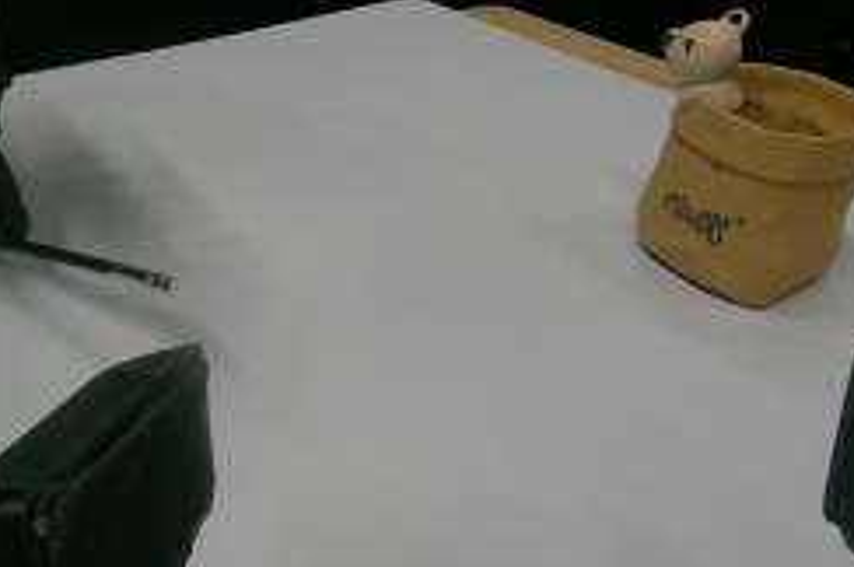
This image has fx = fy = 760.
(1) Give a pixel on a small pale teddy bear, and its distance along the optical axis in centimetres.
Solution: (705, 54), 28.5 centimetres
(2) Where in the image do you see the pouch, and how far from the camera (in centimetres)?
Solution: (750, 187), 28.8 centimetres
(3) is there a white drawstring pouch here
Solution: no
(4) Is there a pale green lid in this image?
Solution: no
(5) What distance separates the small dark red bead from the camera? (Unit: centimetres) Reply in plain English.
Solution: There isn't a small dark red bead in this view.
